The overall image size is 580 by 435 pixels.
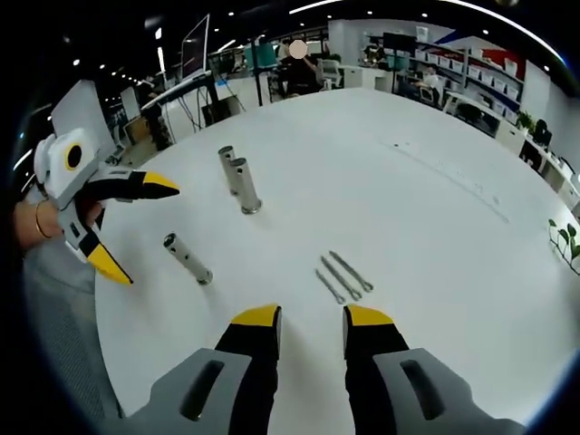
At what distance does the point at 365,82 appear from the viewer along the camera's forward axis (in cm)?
258.8

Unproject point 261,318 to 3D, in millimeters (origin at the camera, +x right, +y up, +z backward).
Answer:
(-22, -51, -91)

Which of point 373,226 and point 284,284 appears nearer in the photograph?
point 284,284

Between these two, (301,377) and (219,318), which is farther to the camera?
(219,318)

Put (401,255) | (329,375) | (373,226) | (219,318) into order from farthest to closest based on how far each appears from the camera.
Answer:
(373,226) → (401,255) → (219,318) → (329,375)

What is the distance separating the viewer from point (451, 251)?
165mm

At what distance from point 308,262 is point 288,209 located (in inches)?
2.89

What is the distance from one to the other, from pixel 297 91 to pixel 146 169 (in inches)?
88.82

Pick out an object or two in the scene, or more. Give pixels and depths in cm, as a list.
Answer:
- cotter pins (340, 277): 16.2 cm

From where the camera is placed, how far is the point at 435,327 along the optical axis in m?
0.12

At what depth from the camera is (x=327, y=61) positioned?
270.1 centimetres

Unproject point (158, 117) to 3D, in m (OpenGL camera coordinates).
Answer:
(-2.514, 1.815, -2.260)

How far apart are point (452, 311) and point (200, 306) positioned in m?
0.24

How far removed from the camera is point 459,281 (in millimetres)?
141

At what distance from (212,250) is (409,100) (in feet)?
3.16

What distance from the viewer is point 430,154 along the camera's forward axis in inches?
11.88

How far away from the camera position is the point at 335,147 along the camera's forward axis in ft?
1.05

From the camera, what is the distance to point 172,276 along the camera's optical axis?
6.70 inches
